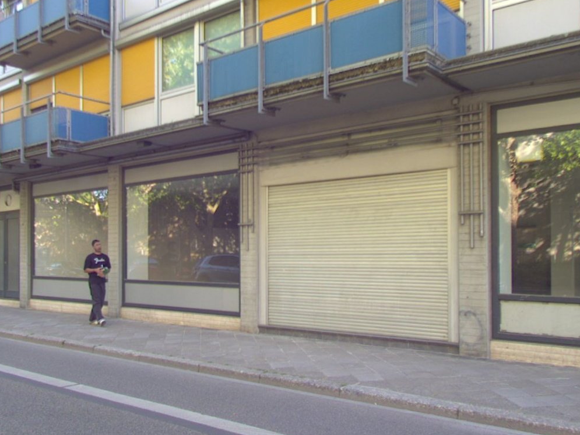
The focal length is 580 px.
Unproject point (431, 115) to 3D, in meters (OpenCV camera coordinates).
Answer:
(2.02, -1.43, 8.73)

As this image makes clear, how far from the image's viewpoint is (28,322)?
1242 cm

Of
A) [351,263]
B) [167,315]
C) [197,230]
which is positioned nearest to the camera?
[351,263]

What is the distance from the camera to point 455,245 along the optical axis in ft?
27.7

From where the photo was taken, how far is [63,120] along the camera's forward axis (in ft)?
39.4

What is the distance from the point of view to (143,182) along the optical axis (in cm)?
1245

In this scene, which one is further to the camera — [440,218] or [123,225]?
[123,225]

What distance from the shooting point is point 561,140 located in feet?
28.2

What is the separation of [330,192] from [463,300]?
2.67 meters

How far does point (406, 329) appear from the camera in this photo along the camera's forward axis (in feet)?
28.9

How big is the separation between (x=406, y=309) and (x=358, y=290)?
838 mm

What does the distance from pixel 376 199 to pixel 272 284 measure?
240 centimetres

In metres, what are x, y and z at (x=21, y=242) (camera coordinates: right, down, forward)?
(-7.31, 0.65, 15.19)

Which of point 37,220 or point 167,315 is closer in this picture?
point 167,315

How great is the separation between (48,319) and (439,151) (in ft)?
30.7

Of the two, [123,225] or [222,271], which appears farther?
[222,271]

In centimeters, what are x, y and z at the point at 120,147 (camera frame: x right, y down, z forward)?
(-344, -139, 1158)

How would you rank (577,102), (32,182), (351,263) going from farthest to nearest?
(32,182)
(351,263)
(577,102)

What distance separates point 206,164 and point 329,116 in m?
2.94

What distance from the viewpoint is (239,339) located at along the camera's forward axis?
9.73m

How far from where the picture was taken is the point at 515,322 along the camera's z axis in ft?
26.1

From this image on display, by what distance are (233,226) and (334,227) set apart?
500 inches

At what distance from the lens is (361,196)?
933 centimetres
